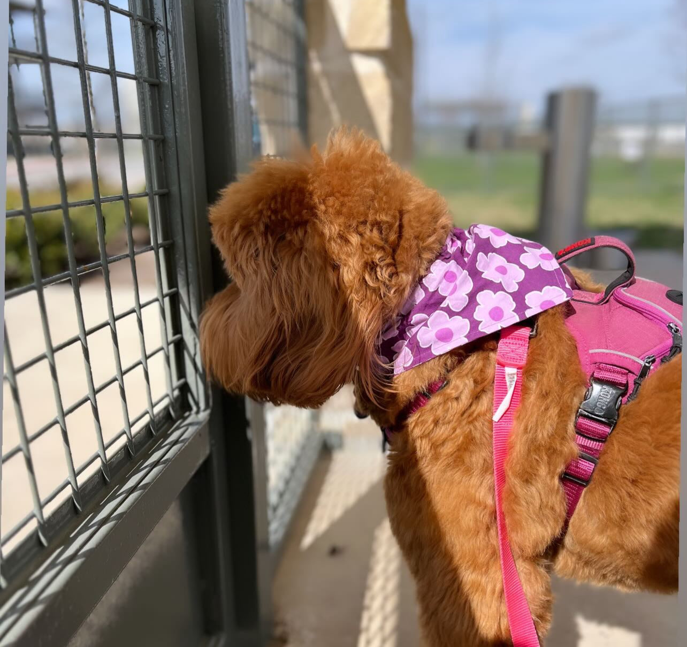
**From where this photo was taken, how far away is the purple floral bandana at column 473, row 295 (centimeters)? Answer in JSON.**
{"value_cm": 76.0}

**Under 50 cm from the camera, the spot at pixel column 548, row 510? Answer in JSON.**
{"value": false}

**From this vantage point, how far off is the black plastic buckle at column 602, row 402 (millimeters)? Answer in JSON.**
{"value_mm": 744}

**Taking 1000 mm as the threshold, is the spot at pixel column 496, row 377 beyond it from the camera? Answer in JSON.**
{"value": false}

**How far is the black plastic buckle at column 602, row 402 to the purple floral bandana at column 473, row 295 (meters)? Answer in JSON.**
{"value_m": 0.162}

